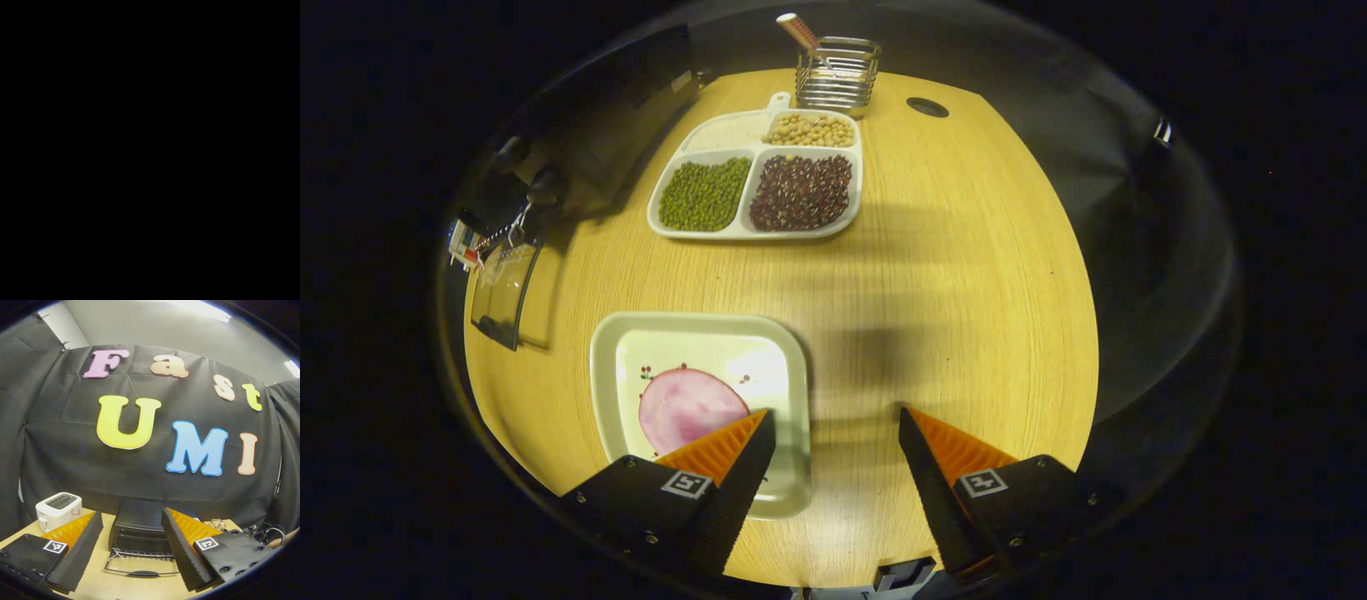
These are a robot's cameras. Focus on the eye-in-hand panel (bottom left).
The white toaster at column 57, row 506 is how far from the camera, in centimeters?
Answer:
Seen from the camera, the white toaster at column 57, row 506 lies at a depth of 39.5 centimeters.
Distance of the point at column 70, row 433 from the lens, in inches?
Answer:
The estimated depth of the point at column 70, row 433 from the camera is 26.3 inches.
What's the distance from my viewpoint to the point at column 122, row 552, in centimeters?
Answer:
The distance from the camera to the point at column 122, row 552 is 34.9 centimeters.
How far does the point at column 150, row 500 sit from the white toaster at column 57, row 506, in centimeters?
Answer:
The point at column 150, row 500 lies at a distance from the white toaster at column 57, row 506 of about 48.8 centimeters.
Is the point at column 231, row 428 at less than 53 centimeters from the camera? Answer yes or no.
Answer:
no
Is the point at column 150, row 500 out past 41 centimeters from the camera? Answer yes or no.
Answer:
yes
